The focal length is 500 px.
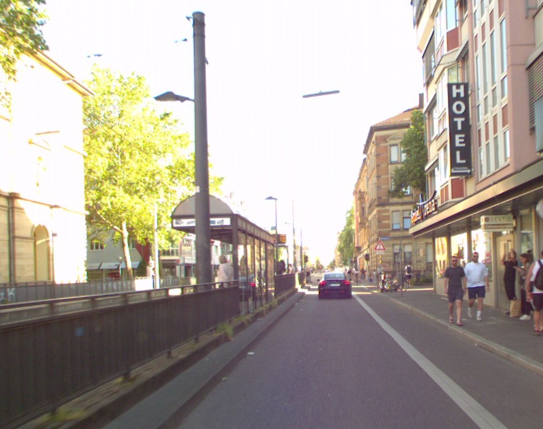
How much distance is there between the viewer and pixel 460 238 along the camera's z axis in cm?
2033

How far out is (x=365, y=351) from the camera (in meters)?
8.94

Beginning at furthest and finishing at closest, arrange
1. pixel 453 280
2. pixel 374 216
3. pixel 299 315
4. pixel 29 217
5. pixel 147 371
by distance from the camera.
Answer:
pixel 374 216 > pixel 29 217 > pixel 299 315 > pixel 453 280 > pixel 147 371

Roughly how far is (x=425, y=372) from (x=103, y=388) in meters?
4.39

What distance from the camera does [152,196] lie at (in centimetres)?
4693

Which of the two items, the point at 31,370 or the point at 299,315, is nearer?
the point at 31,370

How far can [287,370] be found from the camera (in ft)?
24.8

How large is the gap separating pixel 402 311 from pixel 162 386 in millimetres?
13911

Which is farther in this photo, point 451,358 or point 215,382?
point 451,358

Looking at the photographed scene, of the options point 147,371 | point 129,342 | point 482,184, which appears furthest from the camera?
point 482,184

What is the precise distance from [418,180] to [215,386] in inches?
1358

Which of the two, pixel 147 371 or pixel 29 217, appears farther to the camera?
pixel 29 217

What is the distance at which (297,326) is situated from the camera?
1369cm

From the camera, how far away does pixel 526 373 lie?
6.72 metres

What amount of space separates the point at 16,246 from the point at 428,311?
25388mm

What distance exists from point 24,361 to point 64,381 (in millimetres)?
615

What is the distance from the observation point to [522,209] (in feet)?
44.2

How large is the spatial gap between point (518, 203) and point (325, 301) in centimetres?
1308

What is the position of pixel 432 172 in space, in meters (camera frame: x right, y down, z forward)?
(8.53, -2.17, 25.74)

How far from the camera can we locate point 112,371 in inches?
201

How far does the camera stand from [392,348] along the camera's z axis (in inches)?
372

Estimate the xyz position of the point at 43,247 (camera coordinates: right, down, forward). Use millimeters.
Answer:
(-14945, 2318, 34885)

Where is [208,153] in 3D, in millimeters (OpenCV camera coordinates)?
(-1202, -1167, 10324)
